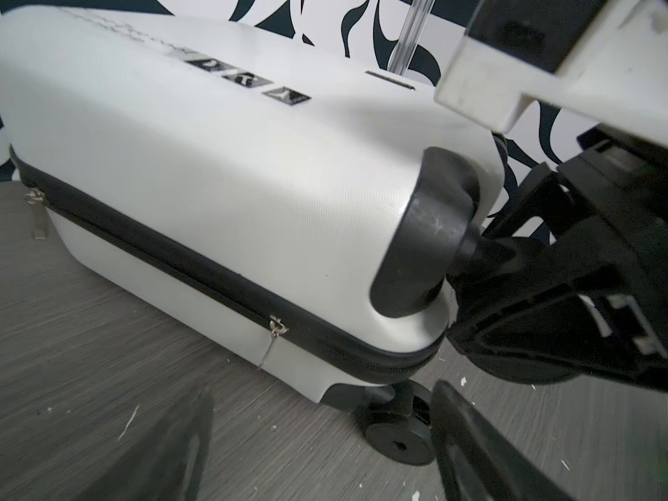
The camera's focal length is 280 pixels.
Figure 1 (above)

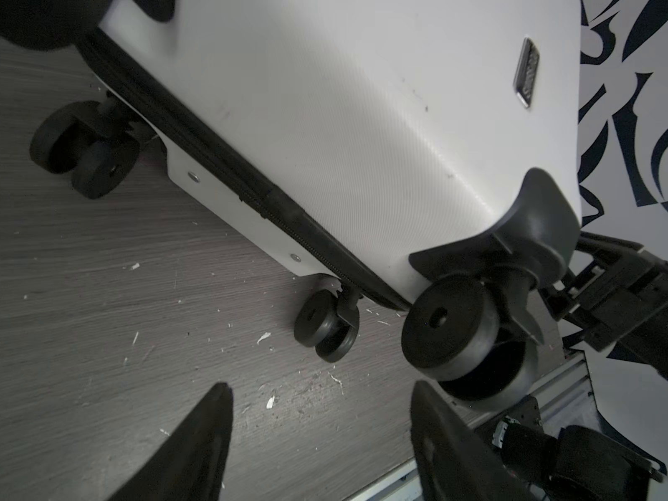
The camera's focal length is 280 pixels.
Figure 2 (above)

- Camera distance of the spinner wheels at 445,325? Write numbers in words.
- fifteen centimetres
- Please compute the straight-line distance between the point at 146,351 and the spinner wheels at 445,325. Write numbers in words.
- twenty-four centimetres
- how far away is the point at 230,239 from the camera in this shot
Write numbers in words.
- twenty-nine centimetres
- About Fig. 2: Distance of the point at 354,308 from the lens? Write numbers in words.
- twenty-nine centimetres
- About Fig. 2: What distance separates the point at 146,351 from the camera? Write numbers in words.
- twenty-four centimetres
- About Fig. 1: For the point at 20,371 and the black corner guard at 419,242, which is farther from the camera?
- the point at 20,371
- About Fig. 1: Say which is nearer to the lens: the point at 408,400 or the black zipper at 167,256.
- the black zipper at 167,256
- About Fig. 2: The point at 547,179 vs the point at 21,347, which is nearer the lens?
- the point at 547,179
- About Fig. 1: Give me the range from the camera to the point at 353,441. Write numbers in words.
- twenty-six centimetres
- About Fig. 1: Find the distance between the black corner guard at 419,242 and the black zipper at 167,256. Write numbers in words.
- sixteen centimetres
